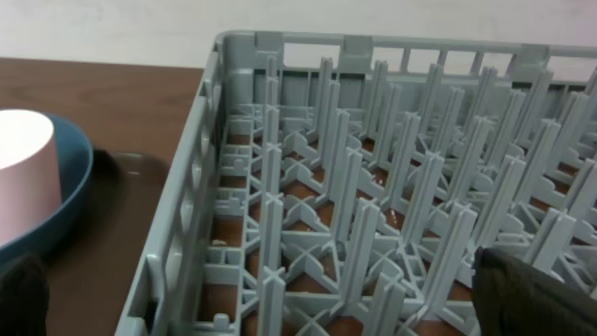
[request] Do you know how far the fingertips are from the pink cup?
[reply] About 22.2 cm
